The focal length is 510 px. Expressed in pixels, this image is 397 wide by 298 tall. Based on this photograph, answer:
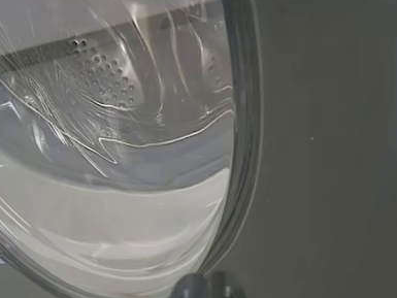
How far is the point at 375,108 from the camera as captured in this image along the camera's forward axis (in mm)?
119

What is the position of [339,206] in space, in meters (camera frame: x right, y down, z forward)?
(0.038, 0.016, 0.135)

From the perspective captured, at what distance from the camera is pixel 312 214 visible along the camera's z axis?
0.468ft

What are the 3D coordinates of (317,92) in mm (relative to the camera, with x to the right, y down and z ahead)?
(31, -14, 131)

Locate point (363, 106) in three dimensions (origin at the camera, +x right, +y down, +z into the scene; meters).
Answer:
(0.039, -0.010, 0.121)

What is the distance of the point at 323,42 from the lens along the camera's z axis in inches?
4.94

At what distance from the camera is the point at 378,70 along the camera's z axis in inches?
4.55

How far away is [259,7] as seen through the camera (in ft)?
0.448

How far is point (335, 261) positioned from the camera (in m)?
0.140

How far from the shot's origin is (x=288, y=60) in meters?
0.135

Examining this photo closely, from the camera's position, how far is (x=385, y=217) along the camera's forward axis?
123 mm

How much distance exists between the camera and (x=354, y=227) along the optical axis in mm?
132
